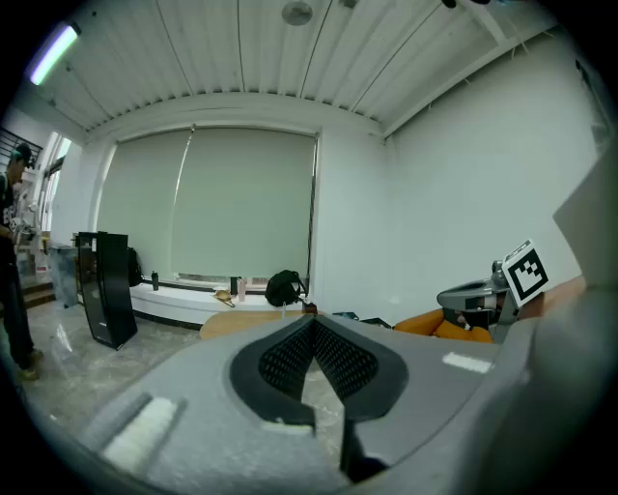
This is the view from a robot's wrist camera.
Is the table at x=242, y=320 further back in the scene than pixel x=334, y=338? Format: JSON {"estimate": true}
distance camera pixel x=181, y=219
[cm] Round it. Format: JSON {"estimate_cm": 140}
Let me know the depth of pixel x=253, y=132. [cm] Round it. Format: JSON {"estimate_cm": 157}
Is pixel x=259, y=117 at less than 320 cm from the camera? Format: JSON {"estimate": true}
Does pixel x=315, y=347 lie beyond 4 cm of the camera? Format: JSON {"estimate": true}
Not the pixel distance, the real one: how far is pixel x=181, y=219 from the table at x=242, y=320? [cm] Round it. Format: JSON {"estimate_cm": 142}
